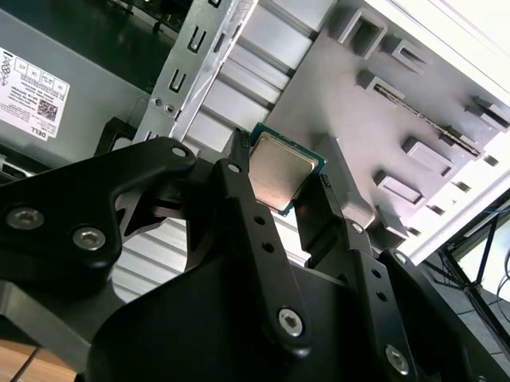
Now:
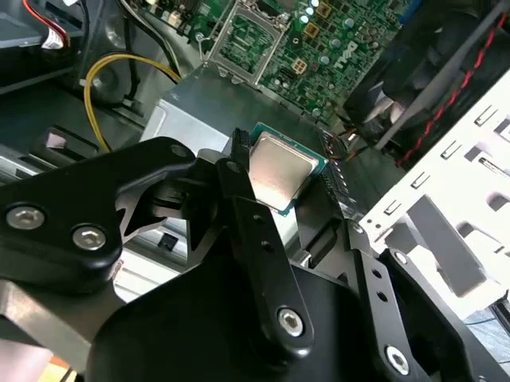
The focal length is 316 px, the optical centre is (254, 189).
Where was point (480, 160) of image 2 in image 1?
[376, 87]
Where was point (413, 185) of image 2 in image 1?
[190, 46]
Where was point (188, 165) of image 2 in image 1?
on the gripper
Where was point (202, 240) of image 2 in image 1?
on the gripper
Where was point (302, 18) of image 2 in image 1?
out of view
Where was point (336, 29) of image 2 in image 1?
out of view
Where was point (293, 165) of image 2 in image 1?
moved
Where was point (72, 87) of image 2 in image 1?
out of view
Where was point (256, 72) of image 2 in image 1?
out of view
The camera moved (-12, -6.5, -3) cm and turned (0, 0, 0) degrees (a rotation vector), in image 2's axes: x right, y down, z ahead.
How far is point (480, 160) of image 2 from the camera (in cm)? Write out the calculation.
In image 1: (376, 87)
Lens distortion: small
Without the rotation = (376, 87) rotated by (0, 0, 0) degrees = (376, 87)
Disparity in x = 376 − 480 = -104 px
Pixels from centre = 376 − 254 = 122 px
Depth = (focal length × move right − pixels from centre × move ahead) ÷ disparity = (316 × (-12) − 122 × (-3)) ÷ (-104) = (-3792 − (-366)) ÷ (-104) = -3426 ÷ (-104) = 32.9 cm
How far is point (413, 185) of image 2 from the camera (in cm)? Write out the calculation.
In image 1: (190, 46)
Lens distortion: small
Without the rotation = (190, 46) rotated by (0, 0, 0) degrees = (190, 46)
Disparity in x = 190 − 413 = -223 px
Pixels from centre = 190 − 254 = -64 px
Depth = (focal length × move right − pixels from centre × move ahead) ÷ disparity = (316 × (-12) − (-64) × (-3)) ÷ (-223) = (-3792 − 192) ÷ (-223) = -3984 ÷ (-223) = 17.9 cm
